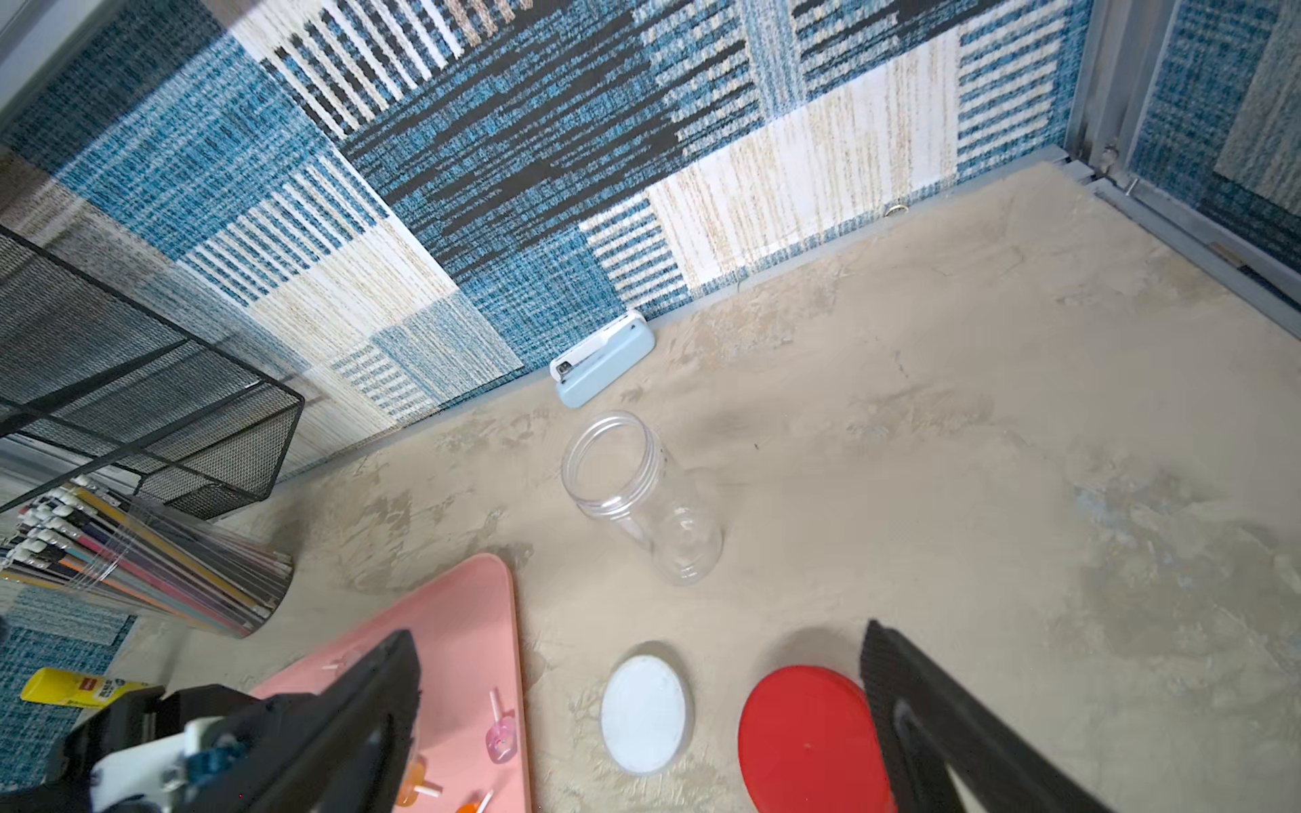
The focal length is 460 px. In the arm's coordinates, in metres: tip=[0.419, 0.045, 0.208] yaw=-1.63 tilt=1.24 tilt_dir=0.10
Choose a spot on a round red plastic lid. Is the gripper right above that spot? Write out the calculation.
Round red plastic lid: pixel (806, 740)
Going straight down, the gripper lands at: (801, 764)
Gap right in the image ≈ 0.005 m
Gap up in the image ≈ 0.008 m
Image right, in the arm's axes = (cos(yaw), sin(yaw)) = (cos(-1.63), sin(-1.63)) = (-0.059, -0.998)
Image up, in the arm's axes = (-sin(yaw), cos(yaw)) = (0.998, -0.059)
Move = gap right × image right + gap up × image up = 0.005 × (-0.059, -0.998) + 0.008 × (0.998, -0.059) = (0.008, -0.005) m
Target = tip + move = (0.419, 0.045) + (0.008, -0.005) = (0.427, 0.040) m
Length of the move = √(0.008² + (-0.005)²) = 0.009 m
Lined up (within 0.02 m)? 0.009 < 0.02, so yes
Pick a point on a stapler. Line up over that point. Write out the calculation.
Stapler: pixel (598, 360)
Going straight down, the gripper lands at: (801, 764)
Gap right in the image ≈ -0.123 m
Gap up in the image ≈ 0.296 m
Image right, in the arm's axes = (cos(yaw), sin(yaw)) = (cos(-1.63), sin(-1.63)) = (-0.059, -0.998)
Image up, in the arm's axes = (-sin(yaw), cos(yaw)) = (0.998, -0.059)
Move = gap right × image right + gap up × image up = -0.123 × (-0.059, -0.998) + 0.296 × (0.998, -0.059) = (0.303, 0.105) m
Target = tip + move = (0.419, 0.045) + (0.303, 0.105) = (0.722, 0.150) m
Length of the move = √(0.303² + 0.105²) = 0.321 m
Lined up before the move (within 0.02 m)? 0.321 ≥ 0.02, so no
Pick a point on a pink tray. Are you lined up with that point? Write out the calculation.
Pink tray: pixel (458, 616)
Going straight down, the gripper lands at: (801, 764)
Gap right in the image ≈ -0.252 m
Gap up in the image ≈ 0.101 m
Image right, in the arm's axes = (cos(yaw), sin(yaw)) = (cos(-1.63), sin(-1.63)) = (-0.059, -0.998)
Image up, in the arm's axes = (-sin(yaw), cos(yaw)) = (0.998, -0.059)
Move = gap right × image right + gap up × image up = -0.252 × (-0.059, -0.998) + 0.101 × (0.998, -0.059) = (0.116, 0.246) m
Target = tip + move = (0.419, 0.045) + (0.116, 0.246) = (0.535, 0.291) m
Length of the move = √(0.116² + 0.246²) = 0.272 m
Lined up (within 0.02 m)? 0.272 ≥ 0.02, so no
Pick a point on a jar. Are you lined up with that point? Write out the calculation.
Jar: pixel (621, 450)
Going straight down, the gripper lands at: (801, 764)
Gap right in the image ≈ -0.051 m
Gap up in the image ≈ 0.121 m
Image right, in the arm's axes = (cos(yaw), sin(yaw)) = (cos(-1.63), sin(-1.63)) = (-0.059, -0.998)
Image up, in the arm's axes = (-sin(yaw), cos(yaw)) = (0.998, -0.059)
Move = gap right × image right + gap up × image up = -0.051 × (-0.059, -0.998) + 0.121 × (0.998, -0.059) = (0.124, 0.044) m
Target = tip + move = (0.419, 0.045) + (0.124, 0.044) = (0.543, 0.089) m
Length of the move = √(0.124² + 0.044²) = 0.132 m
Lined up (within 0.02 m)? 0.132 ≥ 0.02, so no
